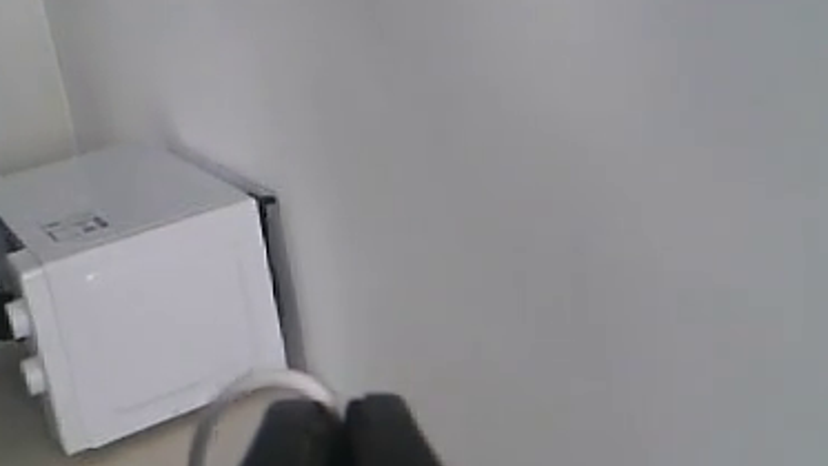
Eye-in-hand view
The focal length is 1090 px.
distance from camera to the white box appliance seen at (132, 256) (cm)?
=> 129cm
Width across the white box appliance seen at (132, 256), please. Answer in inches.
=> 12in
